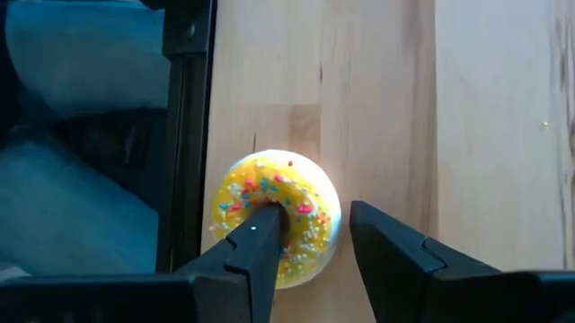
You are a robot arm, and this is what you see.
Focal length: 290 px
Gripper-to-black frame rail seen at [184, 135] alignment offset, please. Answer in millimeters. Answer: 56 mm to the left and 23 mm up
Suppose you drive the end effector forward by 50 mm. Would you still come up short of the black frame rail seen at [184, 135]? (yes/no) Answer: no
